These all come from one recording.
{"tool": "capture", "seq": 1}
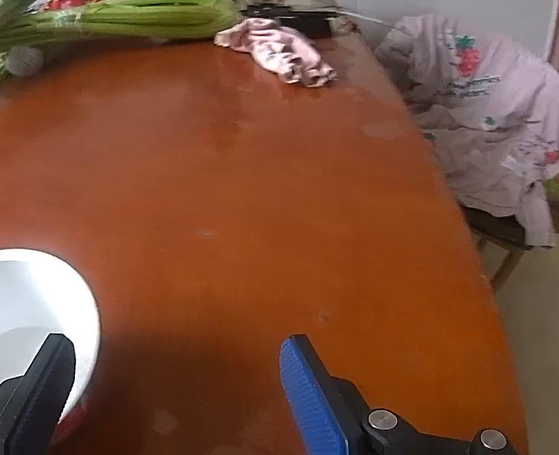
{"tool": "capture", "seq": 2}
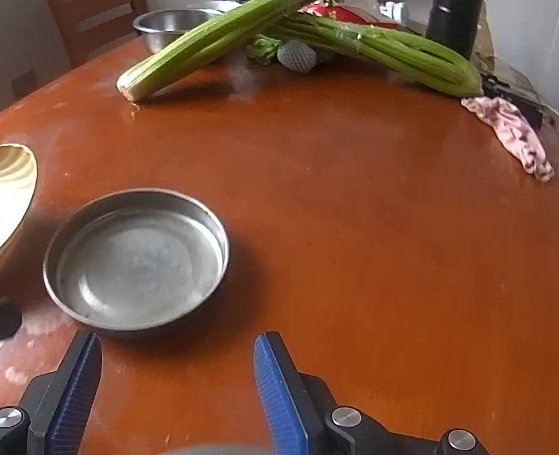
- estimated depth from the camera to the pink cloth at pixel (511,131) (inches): 20.6
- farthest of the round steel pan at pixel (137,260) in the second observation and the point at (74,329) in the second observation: round steel pan at pixel (137,260) in the second observation
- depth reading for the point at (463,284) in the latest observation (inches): 12.8
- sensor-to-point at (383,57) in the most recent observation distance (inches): 23.2
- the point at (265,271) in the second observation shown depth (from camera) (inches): 12.0
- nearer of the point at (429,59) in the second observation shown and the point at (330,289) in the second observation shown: point at (330,289) in the second observation shown
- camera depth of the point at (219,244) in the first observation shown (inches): 10.0
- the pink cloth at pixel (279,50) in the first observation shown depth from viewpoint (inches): 18.5
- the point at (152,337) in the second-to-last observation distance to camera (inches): 7.9
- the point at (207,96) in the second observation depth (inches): 20.1
